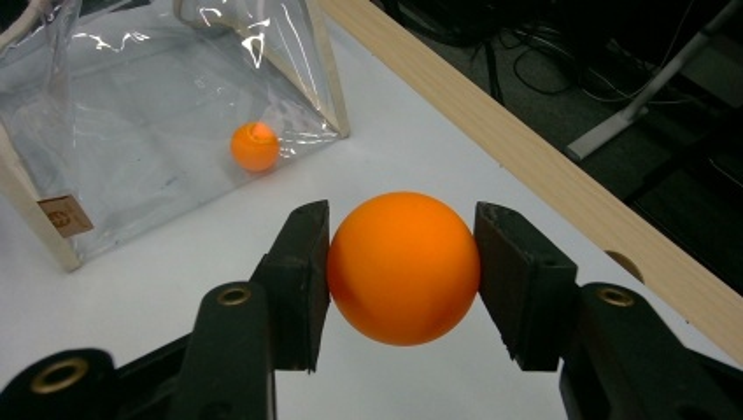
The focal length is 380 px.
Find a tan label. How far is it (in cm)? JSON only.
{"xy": [63, 216], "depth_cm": 24.0}
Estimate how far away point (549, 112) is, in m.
1.469
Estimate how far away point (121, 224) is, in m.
0.288
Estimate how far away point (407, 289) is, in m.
0.081
